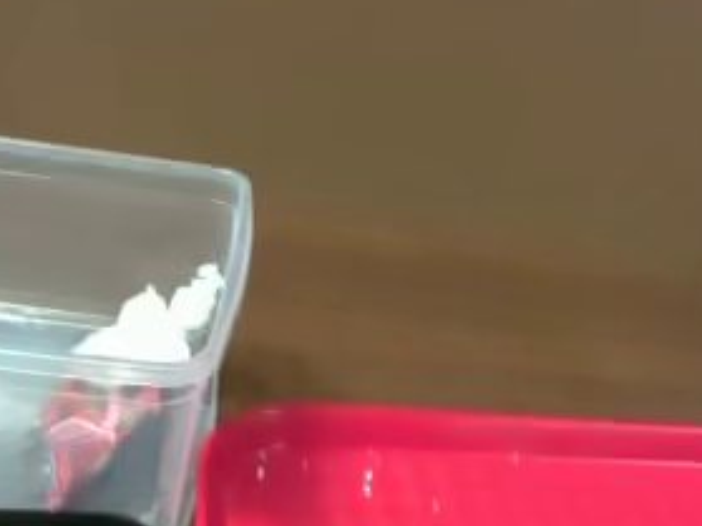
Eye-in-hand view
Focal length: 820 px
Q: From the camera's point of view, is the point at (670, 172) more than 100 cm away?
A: no
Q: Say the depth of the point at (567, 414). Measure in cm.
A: Roughly 45.2 cm.
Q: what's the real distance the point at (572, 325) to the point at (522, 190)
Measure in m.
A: Roughly 0.134 m.
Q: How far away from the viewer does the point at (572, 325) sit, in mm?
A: I'd say 542 mm.
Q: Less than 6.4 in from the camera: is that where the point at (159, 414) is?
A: no
